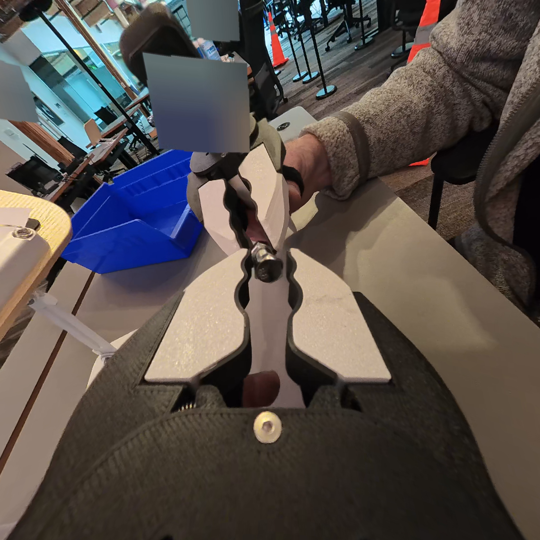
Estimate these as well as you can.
- the point at (9,31) observed depth: 4.46 metres.
- farther one between the point at (189,324) and the point at (446,36): The point at (446,36).
- the point at (189,324) to the point at (310,49) dist: 5.73 metres.
- depth at the point at (310,49): 4.09 metres.
